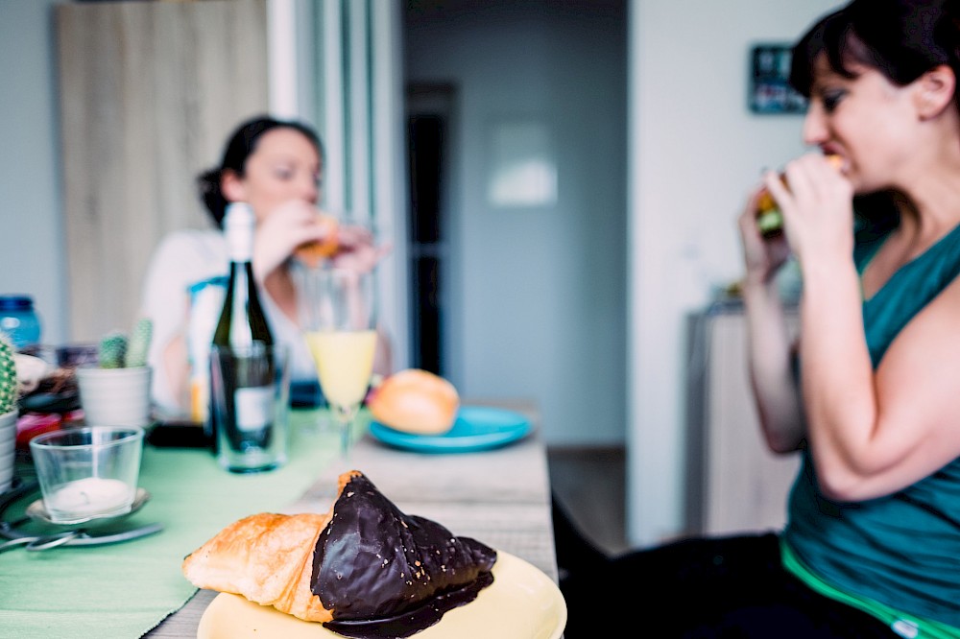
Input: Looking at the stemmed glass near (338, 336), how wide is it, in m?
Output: 0.074
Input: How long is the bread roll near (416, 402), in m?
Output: 0.103
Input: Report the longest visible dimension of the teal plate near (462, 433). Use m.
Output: 0.188
